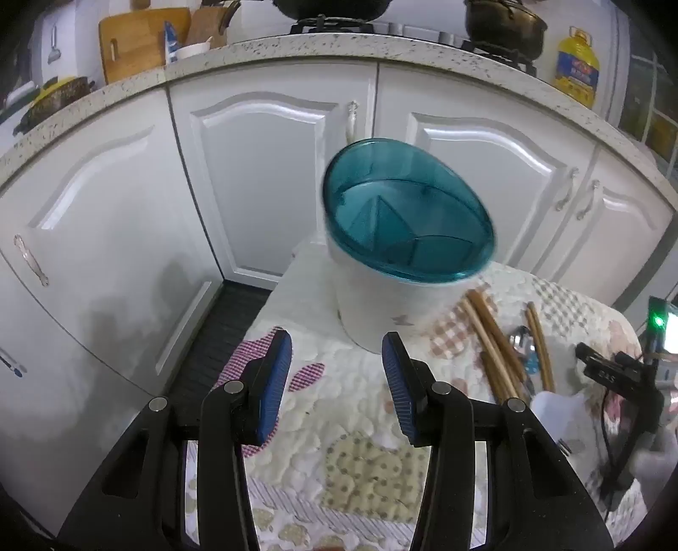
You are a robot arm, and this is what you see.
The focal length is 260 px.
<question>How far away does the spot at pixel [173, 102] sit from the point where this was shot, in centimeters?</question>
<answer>about 39.6 cm</answer>
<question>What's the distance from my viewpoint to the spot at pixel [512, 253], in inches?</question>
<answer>about 19.7 in</answer>
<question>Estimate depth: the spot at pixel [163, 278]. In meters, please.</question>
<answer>about 0.557 m</answer>
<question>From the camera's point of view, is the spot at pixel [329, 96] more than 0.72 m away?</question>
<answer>no</answer>
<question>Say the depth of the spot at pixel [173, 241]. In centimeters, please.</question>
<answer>about 56.7 cm</answer>
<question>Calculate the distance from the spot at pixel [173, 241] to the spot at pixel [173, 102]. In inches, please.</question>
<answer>about 13.6 in</answer>
